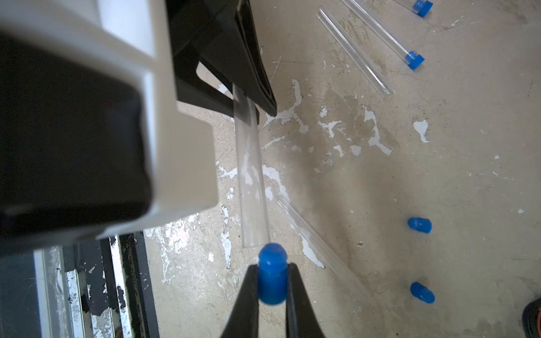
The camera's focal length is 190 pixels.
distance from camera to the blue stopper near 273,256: 8.7 centimeters
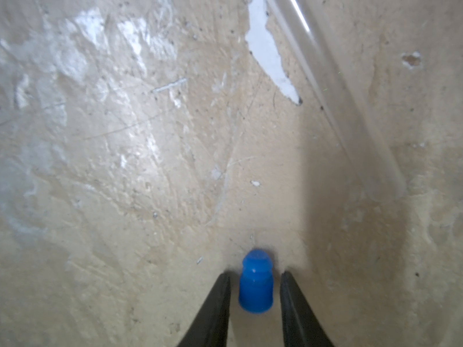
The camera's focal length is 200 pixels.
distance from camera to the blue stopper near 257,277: 8.6 centimeters
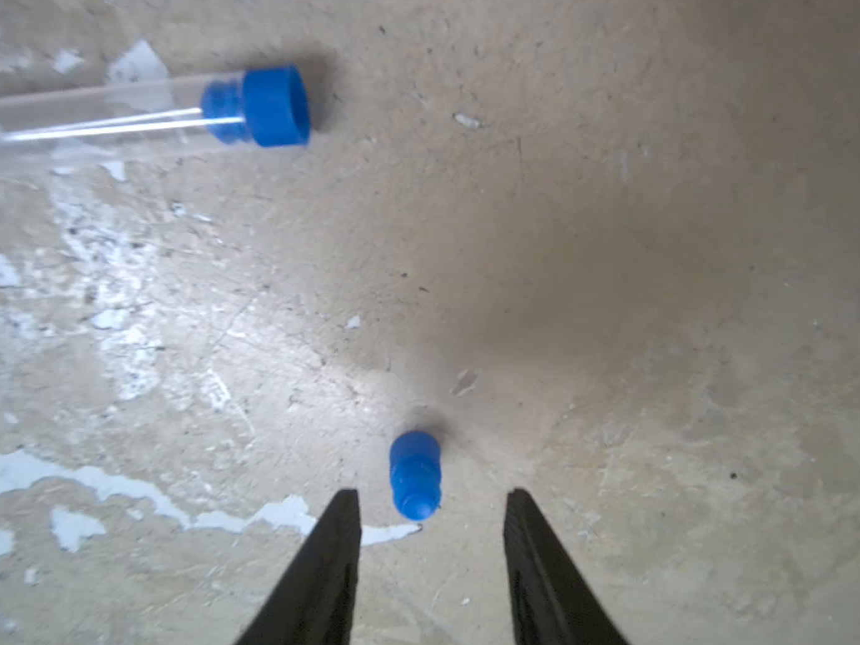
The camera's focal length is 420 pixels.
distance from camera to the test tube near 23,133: 9.9 centimeters
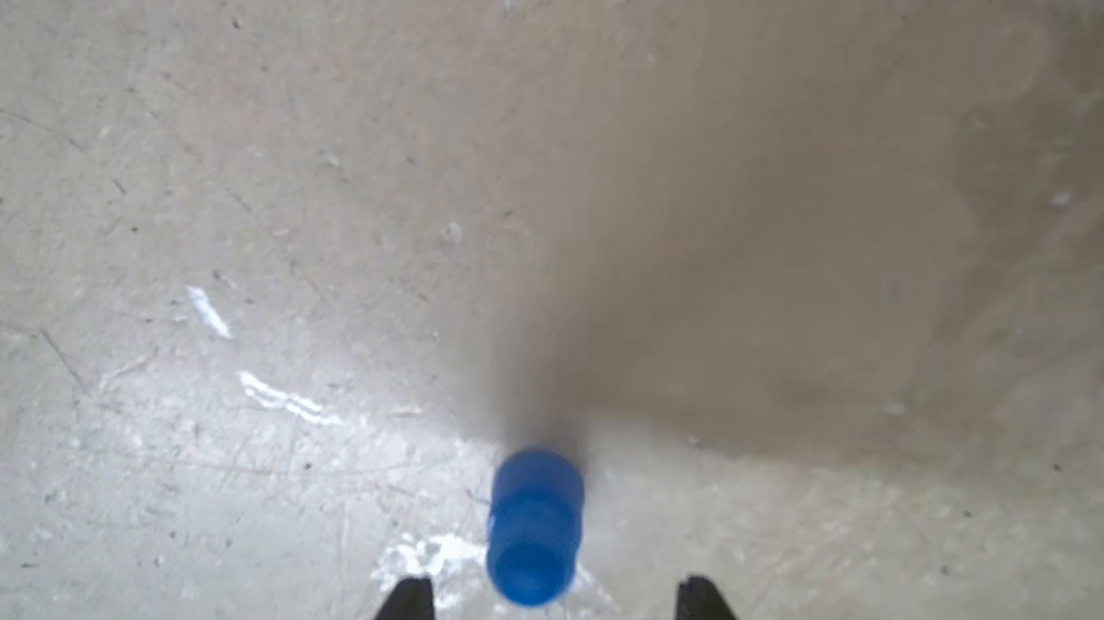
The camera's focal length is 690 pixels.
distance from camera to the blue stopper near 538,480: 11.2 centimeters
